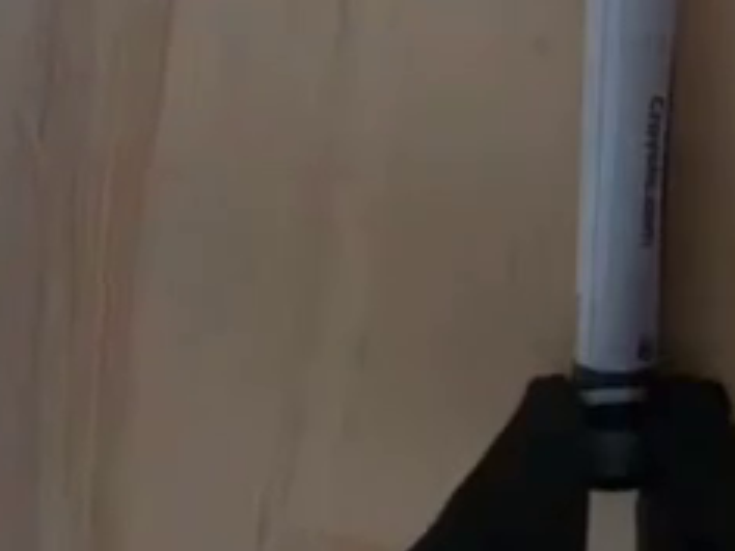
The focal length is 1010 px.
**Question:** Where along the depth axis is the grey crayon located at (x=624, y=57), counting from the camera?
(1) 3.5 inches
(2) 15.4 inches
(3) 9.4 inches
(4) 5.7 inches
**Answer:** 1

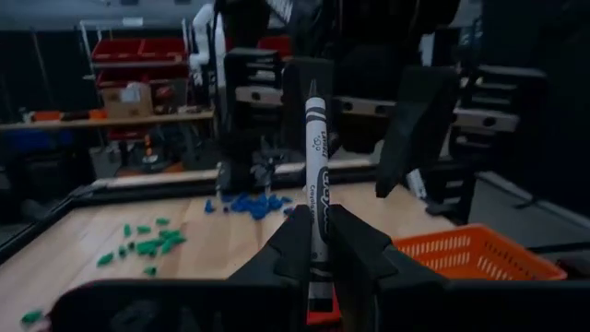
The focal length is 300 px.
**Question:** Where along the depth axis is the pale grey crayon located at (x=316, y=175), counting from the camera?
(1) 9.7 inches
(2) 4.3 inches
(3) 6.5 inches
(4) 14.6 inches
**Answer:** 2

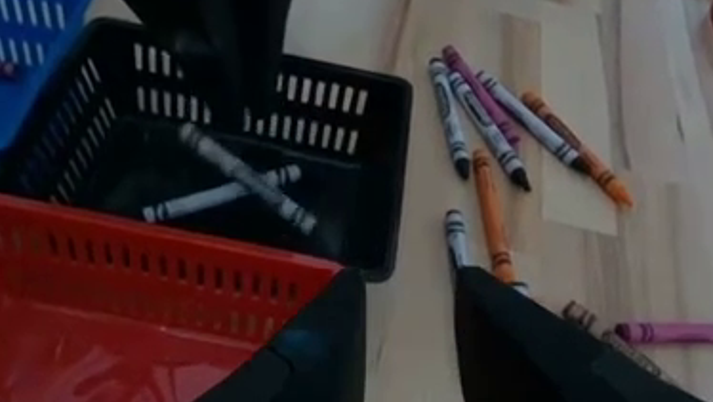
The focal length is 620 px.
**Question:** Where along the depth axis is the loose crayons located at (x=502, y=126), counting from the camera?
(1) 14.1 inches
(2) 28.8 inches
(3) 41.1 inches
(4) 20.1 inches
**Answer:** 1

